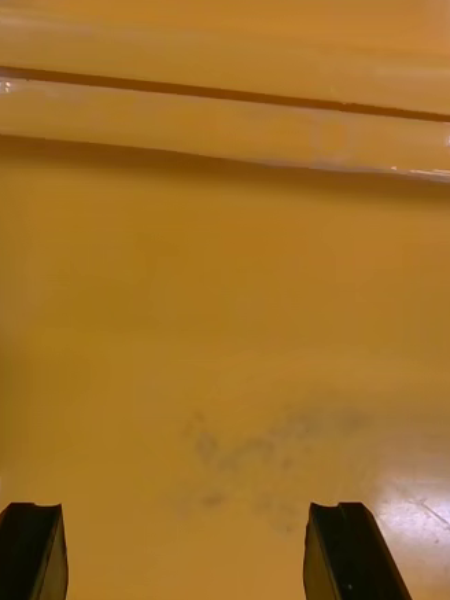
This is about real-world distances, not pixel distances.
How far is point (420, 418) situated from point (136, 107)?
0.187m

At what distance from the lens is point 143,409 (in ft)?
0.800

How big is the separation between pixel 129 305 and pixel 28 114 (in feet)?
0.336

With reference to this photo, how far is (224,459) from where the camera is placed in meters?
0.254

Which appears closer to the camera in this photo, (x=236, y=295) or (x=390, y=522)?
(x=236, y=295)

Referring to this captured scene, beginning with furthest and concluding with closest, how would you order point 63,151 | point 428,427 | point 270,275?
point 428,427, point 270,275, point 63,151

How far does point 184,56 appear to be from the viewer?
0.456ft

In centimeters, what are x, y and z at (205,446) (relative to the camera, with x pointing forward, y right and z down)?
(25.1, -0.9, 6.6)

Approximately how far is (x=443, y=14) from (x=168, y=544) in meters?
0.257

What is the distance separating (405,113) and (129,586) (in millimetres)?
250

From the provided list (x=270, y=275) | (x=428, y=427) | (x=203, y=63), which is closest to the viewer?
(x=203, y=63)

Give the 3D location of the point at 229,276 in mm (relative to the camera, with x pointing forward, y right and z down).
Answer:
(226, 2, -10)

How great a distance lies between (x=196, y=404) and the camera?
244 millimetres

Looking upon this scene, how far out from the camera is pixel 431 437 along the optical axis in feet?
0.835

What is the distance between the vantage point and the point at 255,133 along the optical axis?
0.479 feet

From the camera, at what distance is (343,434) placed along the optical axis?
0.252 metres

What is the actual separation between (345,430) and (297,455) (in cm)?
2.4

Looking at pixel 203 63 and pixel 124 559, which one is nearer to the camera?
pixel 203 63

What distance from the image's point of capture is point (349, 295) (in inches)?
9.11

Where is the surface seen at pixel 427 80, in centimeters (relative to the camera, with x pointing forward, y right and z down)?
(14.4, 5.4, -5.9)

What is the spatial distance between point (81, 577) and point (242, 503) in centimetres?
8.9

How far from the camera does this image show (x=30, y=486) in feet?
0.834

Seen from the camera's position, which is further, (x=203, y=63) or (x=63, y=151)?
(x=63, y=151)
